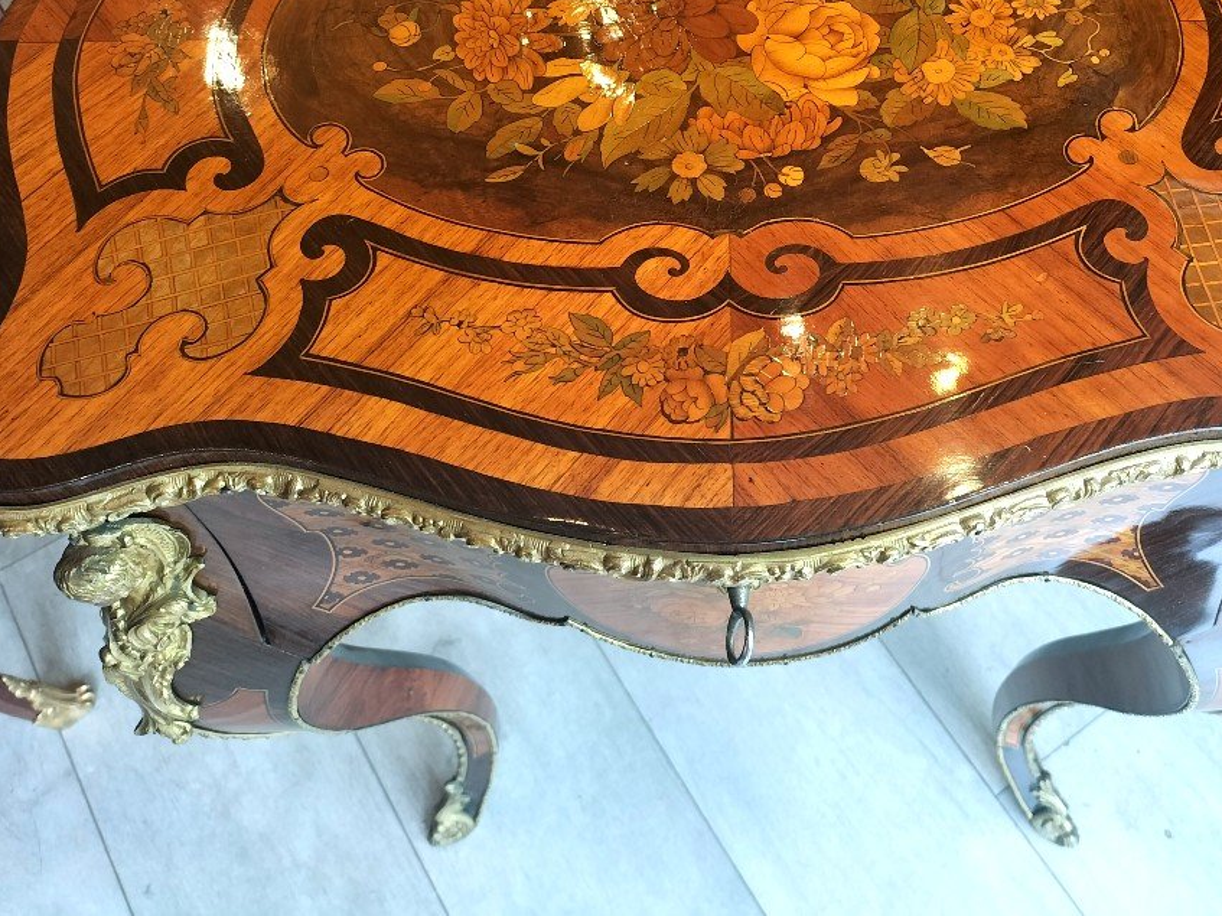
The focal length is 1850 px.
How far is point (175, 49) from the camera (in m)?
0.827
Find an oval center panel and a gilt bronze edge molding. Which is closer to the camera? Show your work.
Oval center panel: at (723, 46), depth ~ 83.2 cm
Gilt bronze edge molding: at (724, 571), depth ~ 70.5 cm
Comparison: 70.5 < 83.2
Closer to the camera: gilt bronze edge molding
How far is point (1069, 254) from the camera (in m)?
0.762
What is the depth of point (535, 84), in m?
0.818
